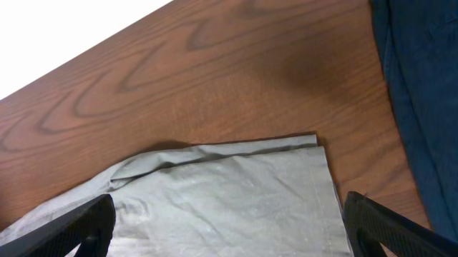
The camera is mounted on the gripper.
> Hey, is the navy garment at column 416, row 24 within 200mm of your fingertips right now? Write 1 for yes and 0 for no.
0
